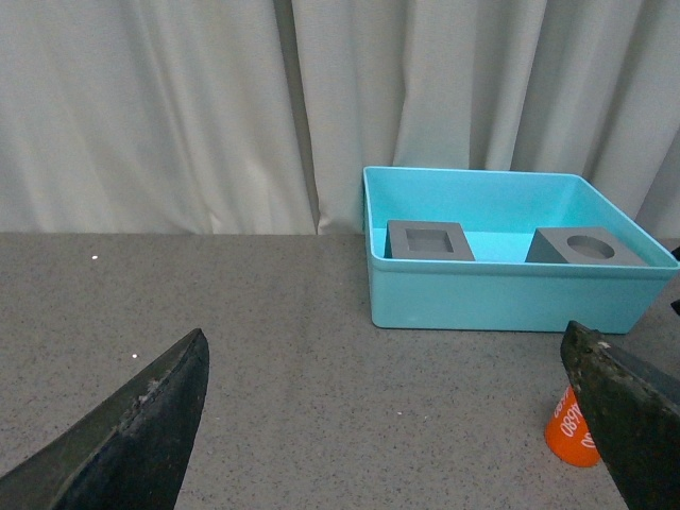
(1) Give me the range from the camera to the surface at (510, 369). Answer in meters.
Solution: 0.437 meters
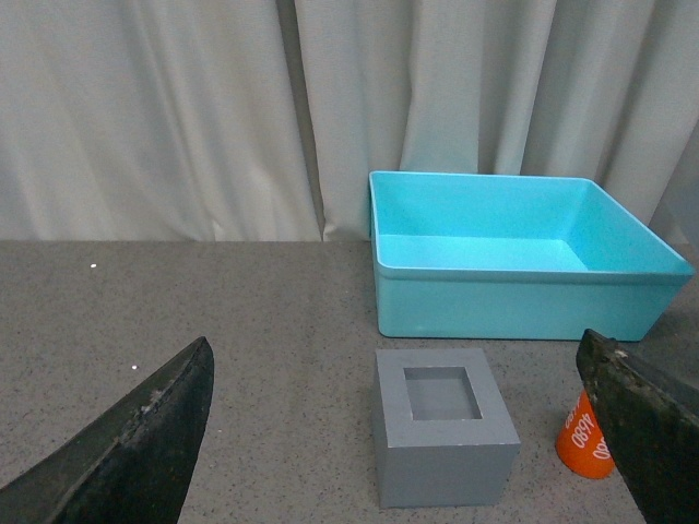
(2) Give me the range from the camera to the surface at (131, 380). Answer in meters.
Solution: 0.422 meters
